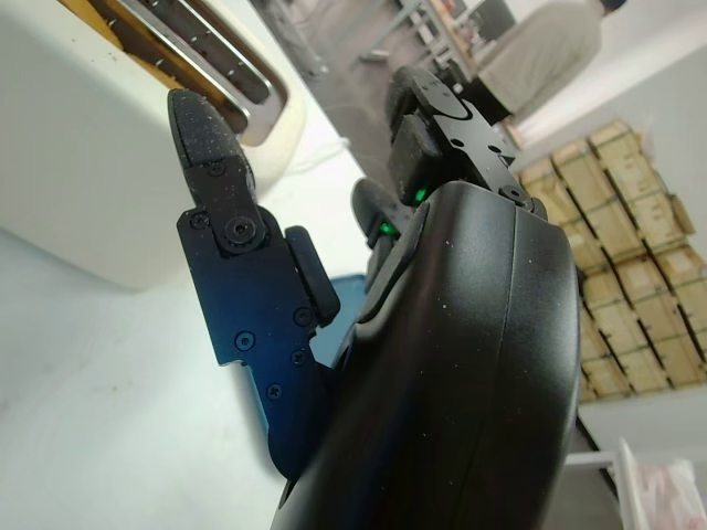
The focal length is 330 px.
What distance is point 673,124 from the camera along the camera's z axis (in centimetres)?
252.5

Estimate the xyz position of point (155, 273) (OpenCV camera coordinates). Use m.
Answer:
(-0.124, 0.008, 0.218)

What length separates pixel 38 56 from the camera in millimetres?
117

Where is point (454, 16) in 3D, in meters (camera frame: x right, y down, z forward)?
(1.095, -2.439, 3.287)

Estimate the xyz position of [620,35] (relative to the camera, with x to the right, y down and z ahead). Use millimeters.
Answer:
(2249, -1837, 2632)

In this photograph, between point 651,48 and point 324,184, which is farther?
point 651,48

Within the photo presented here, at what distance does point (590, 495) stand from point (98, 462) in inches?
154.87

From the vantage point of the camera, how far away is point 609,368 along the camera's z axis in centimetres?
307.0

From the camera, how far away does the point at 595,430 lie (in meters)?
3.251

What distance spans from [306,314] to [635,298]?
3.760m

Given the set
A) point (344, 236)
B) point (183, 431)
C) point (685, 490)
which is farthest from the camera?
point (685, 490)

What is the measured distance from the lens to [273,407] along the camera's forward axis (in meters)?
0.067

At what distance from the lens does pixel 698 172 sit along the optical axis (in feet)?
8.120

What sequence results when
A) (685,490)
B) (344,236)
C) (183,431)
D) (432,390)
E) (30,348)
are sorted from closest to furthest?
(432,390) < (30,348) < (183,431) < (344,236) < (685,490)

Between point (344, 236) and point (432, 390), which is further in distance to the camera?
point (344, 236)

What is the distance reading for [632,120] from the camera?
2.674 metres

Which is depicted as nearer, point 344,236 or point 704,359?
point 344,236

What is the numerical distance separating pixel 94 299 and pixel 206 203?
0.203 m

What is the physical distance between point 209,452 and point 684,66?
3.811m

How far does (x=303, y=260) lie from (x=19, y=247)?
0.232 m

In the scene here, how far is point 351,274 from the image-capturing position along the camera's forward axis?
1.484ft

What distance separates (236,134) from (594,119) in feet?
11.906

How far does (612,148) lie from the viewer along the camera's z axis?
2.745 metres
